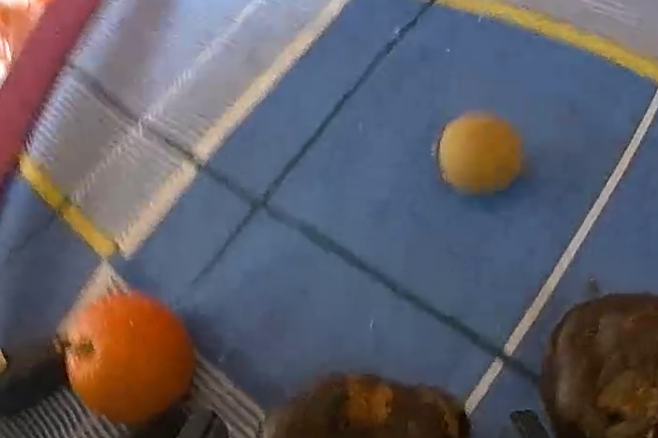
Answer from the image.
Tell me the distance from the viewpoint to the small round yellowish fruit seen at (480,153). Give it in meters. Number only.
0.157

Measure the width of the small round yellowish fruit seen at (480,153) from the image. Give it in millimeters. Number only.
26

